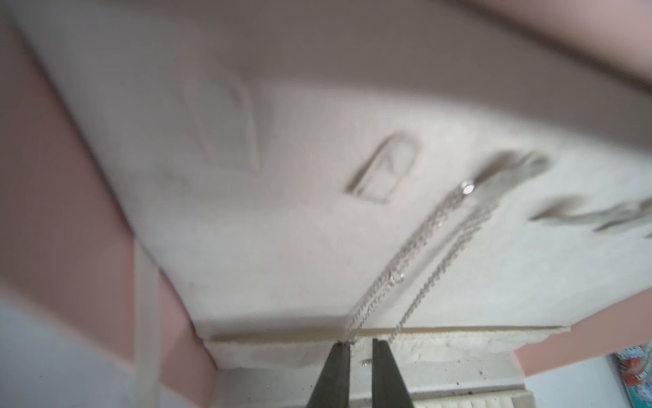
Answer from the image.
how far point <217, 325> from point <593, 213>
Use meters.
About 0.133m.
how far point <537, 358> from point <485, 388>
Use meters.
About 0.049m.
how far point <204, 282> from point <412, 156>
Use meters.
About 0.069m.
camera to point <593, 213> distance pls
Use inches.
About 2.5in.
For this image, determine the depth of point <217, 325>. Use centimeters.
About 9.4cm.
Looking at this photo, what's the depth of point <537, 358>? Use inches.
About 7.1in.
